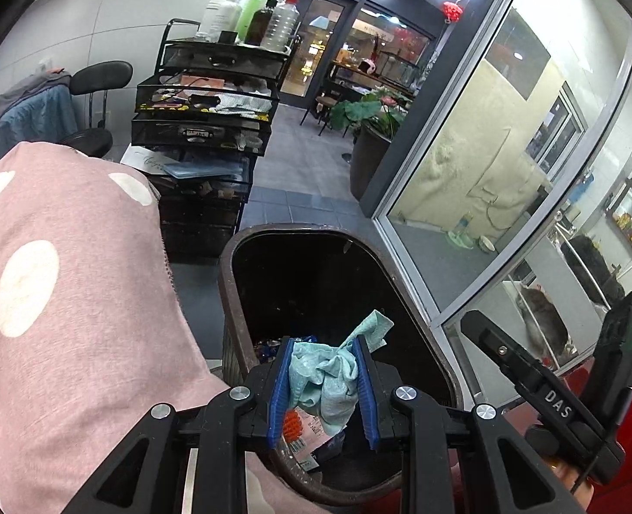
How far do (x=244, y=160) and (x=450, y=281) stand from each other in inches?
51.65

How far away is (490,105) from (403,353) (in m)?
1.62

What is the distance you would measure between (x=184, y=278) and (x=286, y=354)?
37.53 inches

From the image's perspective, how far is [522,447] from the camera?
0.04m

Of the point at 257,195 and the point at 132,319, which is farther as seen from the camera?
the point at 257,195

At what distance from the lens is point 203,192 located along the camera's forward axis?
2.040ft

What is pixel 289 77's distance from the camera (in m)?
3.44

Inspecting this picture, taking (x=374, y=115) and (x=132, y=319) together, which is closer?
(x=132, y=319)

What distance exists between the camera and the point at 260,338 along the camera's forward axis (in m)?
0.47

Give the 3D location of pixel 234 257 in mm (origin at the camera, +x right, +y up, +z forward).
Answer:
(-84, 0, 269)

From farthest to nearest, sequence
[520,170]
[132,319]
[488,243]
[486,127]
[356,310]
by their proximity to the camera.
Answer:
1. [488,243]
2. [520,170]
3. [486,127]
4. [356,310]
5. [132,319]

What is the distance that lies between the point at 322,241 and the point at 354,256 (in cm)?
5.0

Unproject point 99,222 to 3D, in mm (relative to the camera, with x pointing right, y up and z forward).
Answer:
(-175, 31, 161)

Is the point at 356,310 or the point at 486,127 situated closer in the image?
the point at 356,310

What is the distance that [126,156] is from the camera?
0.49m

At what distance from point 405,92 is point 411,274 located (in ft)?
11.99

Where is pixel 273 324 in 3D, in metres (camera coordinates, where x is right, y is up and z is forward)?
(-0.074, -0.117, 0.451)

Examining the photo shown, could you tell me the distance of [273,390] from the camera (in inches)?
3.06

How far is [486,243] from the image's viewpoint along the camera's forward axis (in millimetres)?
2041

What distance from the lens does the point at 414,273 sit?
137.2 centimetres

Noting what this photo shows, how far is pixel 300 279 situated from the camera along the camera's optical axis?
0.39 m

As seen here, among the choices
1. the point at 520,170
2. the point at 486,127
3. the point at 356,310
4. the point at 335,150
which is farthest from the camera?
the point at 335,150

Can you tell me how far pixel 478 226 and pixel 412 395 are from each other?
2351 millimetres
